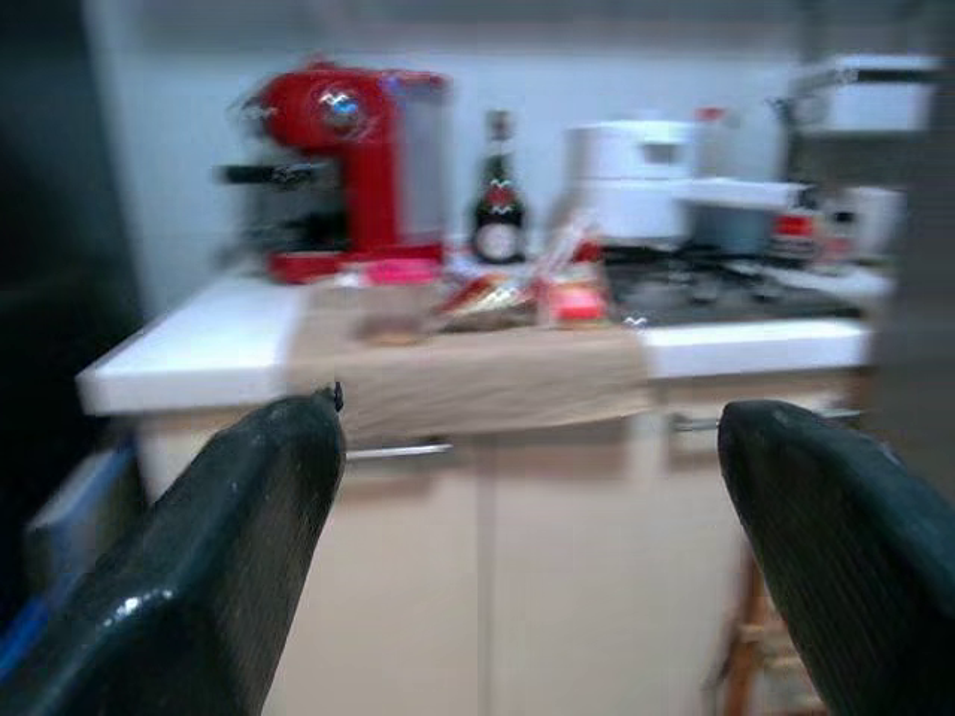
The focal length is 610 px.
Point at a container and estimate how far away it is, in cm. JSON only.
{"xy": [396, 290], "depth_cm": 54.8}
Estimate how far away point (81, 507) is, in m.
0.465
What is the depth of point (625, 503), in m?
0.650
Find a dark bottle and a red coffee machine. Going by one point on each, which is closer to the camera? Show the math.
Dark bottle: pixel (499, 242), depth ≈ 97.1 cm
Red coffee machine: pixel (355, 134), depth ≈ 80.7 cm
Compare the depths: 80.7 < 97.1
Closer: red coffee machine
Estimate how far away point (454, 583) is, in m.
0.647
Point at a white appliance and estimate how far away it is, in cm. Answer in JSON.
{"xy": [851, 93], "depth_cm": 97.2}
